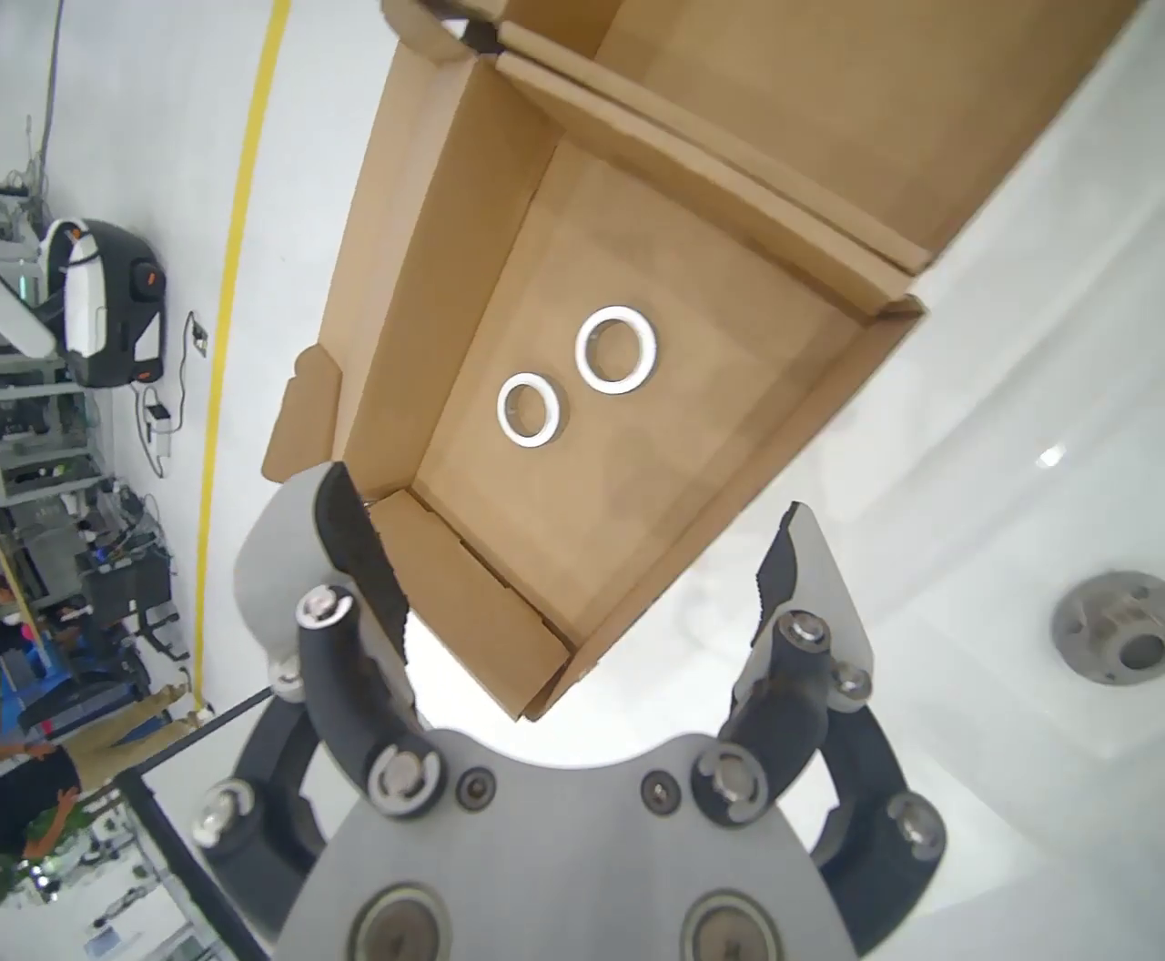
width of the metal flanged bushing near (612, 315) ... 4.9 cm.
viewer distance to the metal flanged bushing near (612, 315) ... 24.7 cm.
